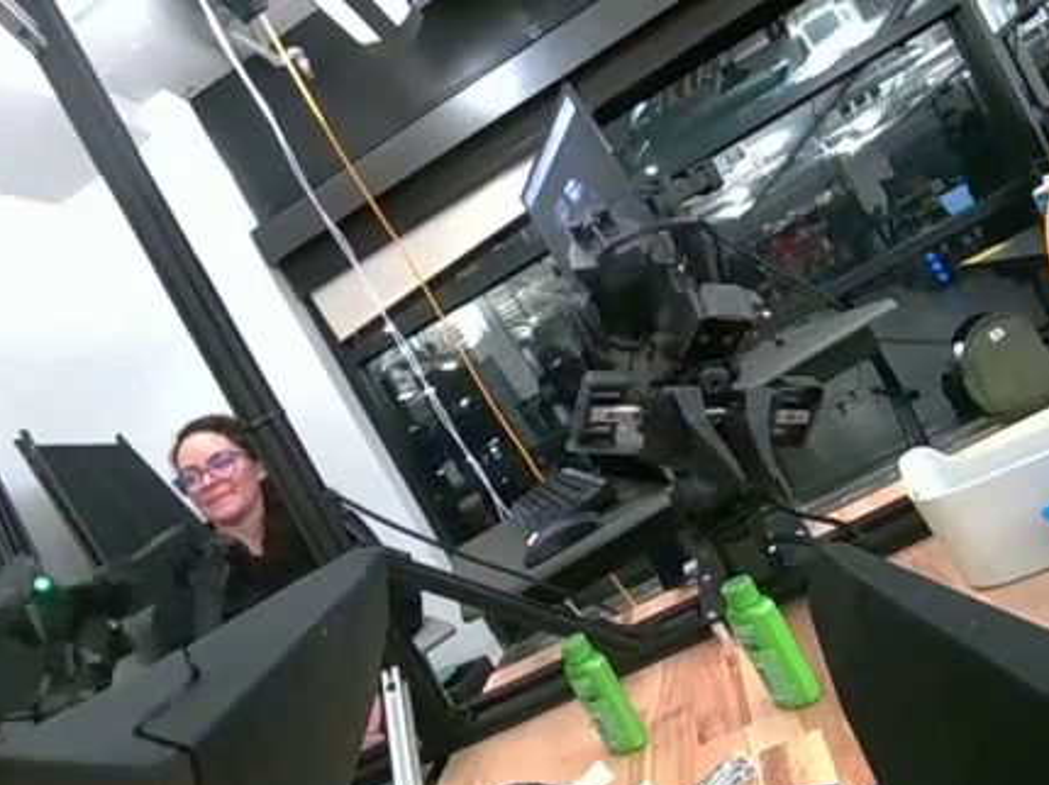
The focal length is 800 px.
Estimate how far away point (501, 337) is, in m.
3.662
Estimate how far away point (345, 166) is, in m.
3.564
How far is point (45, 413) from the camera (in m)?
2.933
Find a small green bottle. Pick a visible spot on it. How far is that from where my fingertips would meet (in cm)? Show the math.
Where the fingertips would meet: pixel (617, 575), depth ≈ 10.9 cm
Small green bottle: pixel (589, 674), depth ≈ 61.2 cm
Forward = object depth - fingertip depth = 61.2 - 10.9 = 50.3 cm
Right of the fingertips ≈ 2.7 cm
Down from the fingertips ≈ 16.2 cm
Total distance = √(forward² + right² + down²) = √(50.3² + 2.7² + 16.2²) = 52.9 cm
